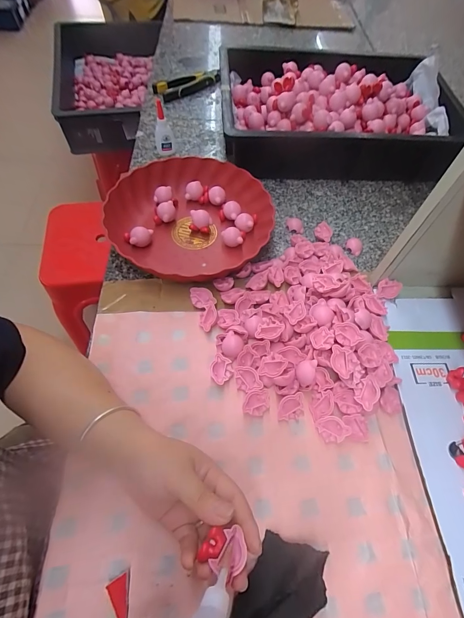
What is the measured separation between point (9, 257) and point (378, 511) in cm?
155.5

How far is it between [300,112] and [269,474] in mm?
564

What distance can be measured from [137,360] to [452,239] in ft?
1.33

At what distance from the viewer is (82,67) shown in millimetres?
1128

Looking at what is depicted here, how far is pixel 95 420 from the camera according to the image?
0.29 metres

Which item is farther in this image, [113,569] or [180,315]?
[180,315]

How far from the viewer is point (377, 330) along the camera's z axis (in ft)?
1.24

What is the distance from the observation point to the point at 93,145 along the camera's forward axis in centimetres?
92.3

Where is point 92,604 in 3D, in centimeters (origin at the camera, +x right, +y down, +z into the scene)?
(-12.1, 25.9, 26.7)

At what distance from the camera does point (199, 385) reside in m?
0.36

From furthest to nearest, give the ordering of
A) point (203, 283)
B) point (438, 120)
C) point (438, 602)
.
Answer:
1. point (438, 120)
2. point (203, 283)
3. point (438, 602)

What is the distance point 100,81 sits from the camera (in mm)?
1056

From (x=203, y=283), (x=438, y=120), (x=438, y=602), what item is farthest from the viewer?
(x=438, y=120)

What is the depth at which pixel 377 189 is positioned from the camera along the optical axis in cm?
56.2

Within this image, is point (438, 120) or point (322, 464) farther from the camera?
point (438, 120)

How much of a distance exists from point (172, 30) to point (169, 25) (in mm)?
22

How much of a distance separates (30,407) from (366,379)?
0.35m

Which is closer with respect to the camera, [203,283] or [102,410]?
[102,410]

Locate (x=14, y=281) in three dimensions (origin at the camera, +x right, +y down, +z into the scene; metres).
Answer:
(-0.918, -0.113, 1.375)

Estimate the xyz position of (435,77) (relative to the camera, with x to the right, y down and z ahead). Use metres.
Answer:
(0.390, -0.441, 0.582)

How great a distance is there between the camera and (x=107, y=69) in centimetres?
105.4

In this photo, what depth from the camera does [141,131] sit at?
62.3cm

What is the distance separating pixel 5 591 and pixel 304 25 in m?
1.27
